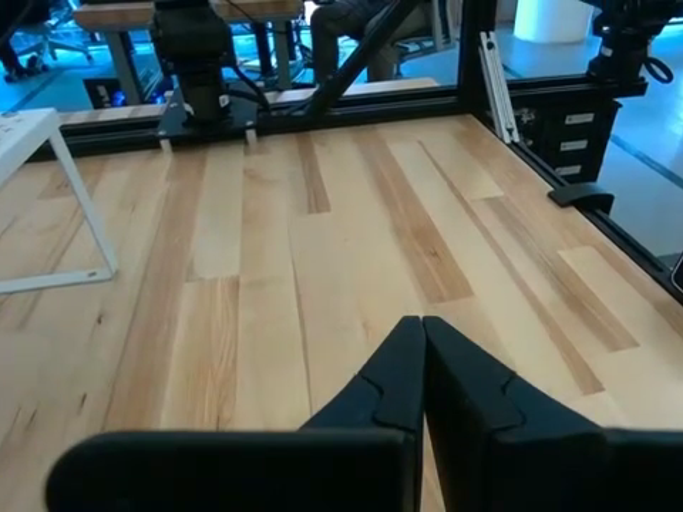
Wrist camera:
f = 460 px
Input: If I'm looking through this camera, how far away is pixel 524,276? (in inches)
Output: ~14.8 in
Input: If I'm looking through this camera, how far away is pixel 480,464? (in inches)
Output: ~2.4 in
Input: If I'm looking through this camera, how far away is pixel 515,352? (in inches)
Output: ~12.2 in
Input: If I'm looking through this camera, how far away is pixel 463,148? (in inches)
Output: ~23.2 in
